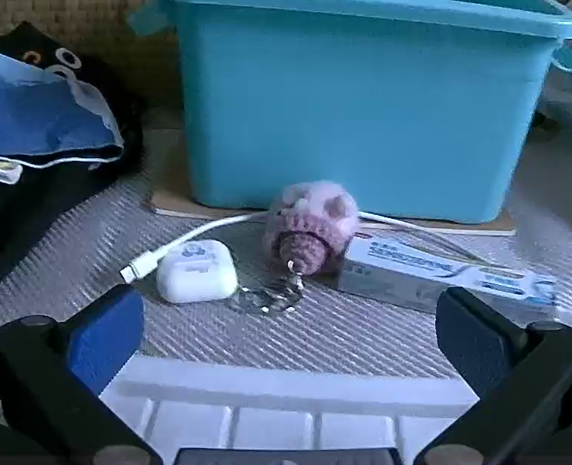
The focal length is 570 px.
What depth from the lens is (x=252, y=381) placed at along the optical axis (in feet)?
0.770

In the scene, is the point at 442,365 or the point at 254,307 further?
the point at 254,307

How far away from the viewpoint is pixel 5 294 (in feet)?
0.947

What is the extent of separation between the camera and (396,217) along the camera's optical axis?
1.255 feet

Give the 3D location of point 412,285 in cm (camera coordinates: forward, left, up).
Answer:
(30.0, -6.8, -2.9)

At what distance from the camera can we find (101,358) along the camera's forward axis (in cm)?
11.7

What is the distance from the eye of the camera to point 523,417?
0.070 metres

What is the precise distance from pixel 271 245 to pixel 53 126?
0.185 meters

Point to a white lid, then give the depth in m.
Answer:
(288, 399), 0.228 m

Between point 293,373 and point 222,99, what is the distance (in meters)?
0.171

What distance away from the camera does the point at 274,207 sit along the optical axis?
324mm

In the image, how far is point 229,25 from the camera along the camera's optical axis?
0.979 feet

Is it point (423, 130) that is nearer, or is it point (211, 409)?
point (211, 409)

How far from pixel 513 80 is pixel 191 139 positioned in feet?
0.672

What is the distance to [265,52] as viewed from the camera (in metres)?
0.309

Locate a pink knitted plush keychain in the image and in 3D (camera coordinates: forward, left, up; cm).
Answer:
(312, 229), at (30.7, -1.4, 0.2)

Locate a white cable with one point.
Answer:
[144, 262]

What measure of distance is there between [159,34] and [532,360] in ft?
1.685

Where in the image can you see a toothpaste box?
[448,273]

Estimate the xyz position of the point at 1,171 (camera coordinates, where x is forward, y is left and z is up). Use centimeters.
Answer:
(33.6, 18.5, 3.5)

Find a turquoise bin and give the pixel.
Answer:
(358, 80)

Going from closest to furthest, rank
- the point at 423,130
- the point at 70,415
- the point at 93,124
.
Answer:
the point at 70,415 → the point at 423,130 → the point at 93,124
